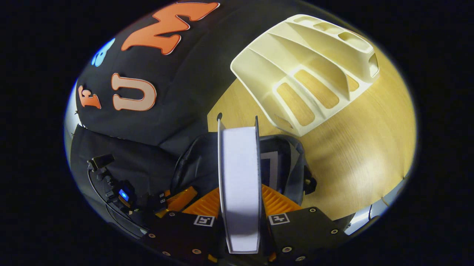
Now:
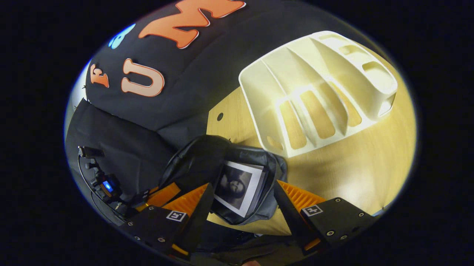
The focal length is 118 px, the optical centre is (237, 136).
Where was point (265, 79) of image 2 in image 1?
[257, 65]
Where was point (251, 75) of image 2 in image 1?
[243, 64]
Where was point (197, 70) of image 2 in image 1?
[186, 74]
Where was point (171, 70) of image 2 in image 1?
[160, 78]
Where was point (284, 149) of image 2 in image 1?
[294, 127]
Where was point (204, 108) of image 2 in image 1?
[201, 113]
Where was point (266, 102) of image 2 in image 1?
[263, 88]
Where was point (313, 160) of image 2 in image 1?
[327, 131]
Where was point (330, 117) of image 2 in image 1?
[330, 88]
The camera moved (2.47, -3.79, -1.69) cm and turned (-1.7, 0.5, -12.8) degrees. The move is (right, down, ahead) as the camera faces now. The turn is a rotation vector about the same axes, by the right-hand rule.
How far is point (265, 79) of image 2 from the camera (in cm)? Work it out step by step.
In image 1: (257, 65)
Lens distortion: too large to triangulate
Depth ≈ 29.0 cm
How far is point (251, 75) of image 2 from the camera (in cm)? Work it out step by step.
In image 1: (243, 64)
Lens distortion: too large to triangulate
Depth ≈ 27.7 cm
